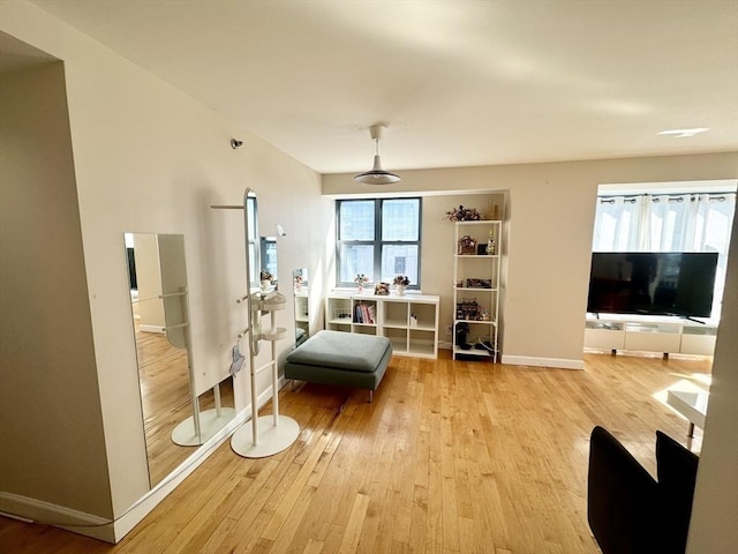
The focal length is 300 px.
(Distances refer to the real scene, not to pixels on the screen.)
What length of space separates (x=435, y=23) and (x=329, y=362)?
8.26 ft

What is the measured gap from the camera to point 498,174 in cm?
352

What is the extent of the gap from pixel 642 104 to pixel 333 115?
2029mm

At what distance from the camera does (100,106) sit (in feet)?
4.58

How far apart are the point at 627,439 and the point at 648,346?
7.63 ft

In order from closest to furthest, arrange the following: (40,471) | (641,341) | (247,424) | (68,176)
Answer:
(68,176), (40,471), (247,424), (641,341)

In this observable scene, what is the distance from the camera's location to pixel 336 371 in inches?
111

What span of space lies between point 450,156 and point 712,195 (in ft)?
11.8

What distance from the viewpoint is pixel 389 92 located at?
6.00 ft

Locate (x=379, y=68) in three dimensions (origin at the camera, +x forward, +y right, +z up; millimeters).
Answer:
(1577, 57, 1079)

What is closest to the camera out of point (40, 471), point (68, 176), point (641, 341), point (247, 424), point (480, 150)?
point (68, 176)

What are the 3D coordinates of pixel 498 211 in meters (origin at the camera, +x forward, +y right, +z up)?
(3.97, 1.69, 0.85)

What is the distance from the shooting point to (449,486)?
1.85 m

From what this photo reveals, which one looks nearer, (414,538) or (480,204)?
(414,538)

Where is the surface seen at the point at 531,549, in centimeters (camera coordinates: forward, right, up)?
(146, 78, -131)

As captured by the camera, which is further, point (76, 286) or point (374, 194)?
point (374, 194)

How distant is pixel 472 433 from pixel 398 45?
257cm

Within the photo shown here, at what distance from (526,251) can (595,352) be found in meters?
1.87

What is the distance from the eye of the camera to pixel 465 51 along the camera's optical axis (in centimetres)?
143

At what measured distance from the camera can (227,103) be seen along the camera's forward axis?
199 cm

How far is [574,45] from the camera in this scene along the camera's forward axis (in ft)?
4.54

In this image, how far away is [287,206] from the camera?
311 centimetres

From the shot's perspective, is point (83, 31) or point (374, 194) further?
point (374, 194)
